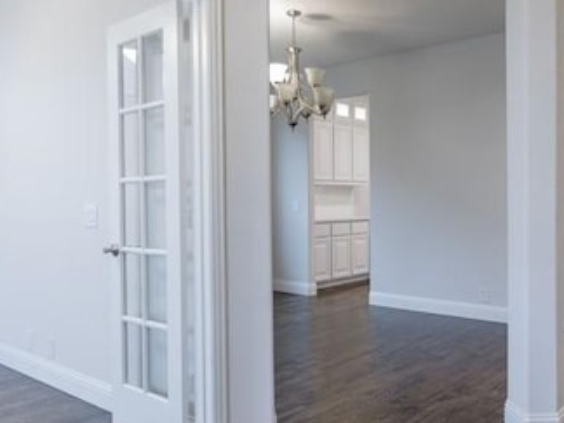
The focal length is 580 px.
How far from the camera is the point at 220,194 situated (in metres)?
2.63

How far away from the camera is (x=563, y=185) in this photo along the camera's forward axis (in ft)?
9.32

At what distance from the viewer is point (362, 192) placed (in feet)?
28.8

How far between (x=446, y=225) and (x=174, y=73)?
3.84 m

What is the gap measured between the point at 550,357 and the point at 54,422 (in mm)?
2649

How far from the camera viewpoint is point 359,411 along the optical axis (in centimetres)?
328

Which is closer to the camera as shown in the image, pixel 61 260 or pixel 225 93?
pixel 225 93

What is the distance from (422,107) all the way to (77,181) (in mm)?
3672

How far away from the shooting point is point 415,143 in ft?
19.7

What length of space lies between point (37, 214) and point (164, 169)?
1576 millimetres

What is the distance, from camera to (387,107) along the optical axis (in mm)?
6225

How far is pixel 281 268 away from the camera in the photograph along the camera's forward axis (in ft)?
25.0

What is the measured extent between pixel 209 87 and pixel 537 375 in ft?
6.77

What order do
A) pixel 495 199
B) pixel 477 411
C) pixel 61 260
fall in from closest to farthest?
pixel 477 411, pixel 61 260, pixel 495 199

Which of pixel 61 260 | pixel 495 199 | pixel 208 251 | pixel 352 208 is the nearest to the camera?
pixel 208 251

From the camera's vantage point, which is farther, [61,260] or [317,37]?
[317,37]

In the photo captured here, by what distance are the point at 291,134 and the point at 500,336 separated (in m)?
3.76

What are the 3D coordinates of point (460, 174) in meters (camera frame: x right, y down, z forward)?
(1.79, -0.37, 5.67)

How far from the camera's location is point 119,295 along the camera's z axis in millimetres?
3129

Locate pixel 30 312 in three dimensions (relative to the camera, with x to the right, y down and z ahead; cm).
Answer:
(-171, 69, 415)

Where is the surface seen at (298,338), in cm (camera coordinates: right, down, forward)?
(16, 110, 505)

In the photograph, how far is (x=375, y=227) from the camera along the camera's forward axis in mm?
6389
